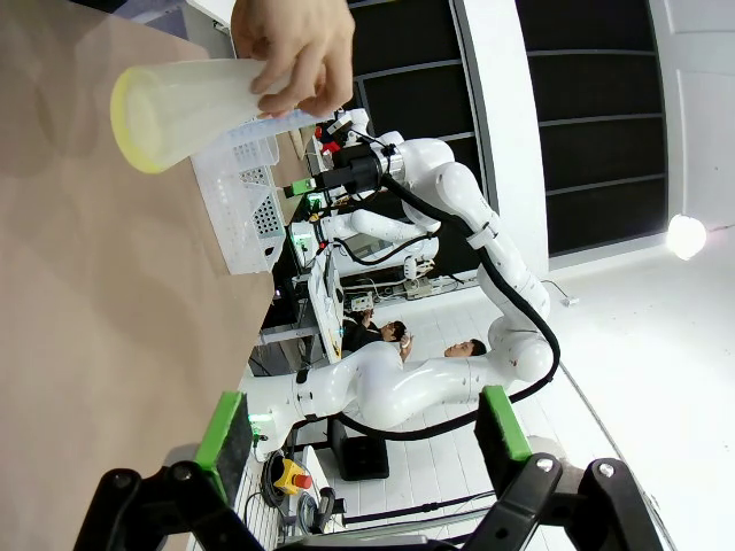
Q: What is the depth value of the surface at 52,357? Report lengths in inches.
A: 10.3 inches.
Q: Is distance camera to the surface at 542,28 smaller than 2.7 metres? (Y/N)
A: N.
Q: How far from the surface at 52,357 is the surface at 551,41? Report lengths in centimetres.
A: 506.4 centimetres.
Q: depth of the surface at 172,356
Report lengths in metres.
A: 0.463 metres.
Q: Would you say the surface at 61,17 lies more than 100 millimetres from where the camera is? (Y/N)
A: Y.
